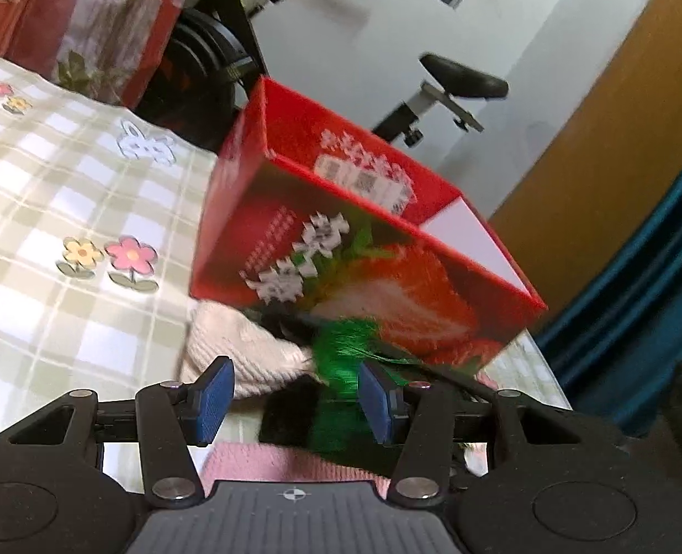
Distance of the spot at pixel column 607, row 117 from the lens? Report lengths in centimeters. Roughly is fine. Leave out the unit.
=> 69
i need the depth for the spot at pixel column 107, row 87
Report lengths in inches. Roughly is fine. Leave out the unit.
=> 28
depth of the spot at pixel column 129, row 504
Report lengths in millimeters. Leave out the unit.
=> 51
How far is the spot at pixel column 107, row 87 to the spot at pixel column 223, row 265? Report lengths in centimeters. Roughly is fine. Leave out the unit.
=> 71
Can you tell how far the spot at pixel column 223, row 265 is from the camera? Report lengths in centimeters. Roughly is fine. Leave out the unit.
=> 28
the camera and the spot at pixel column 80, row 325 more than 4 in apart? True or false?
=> True.
